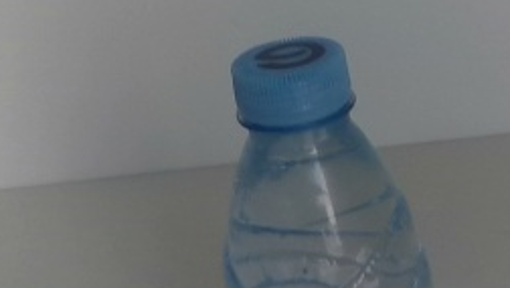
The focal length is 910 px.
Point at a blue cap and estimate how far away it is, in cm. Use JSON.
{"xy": [292, 82], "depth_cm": 23.8}
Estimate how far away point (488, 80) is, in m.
0.56
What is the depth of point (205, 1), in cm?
54.2
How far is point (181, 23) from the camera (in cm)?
54.9
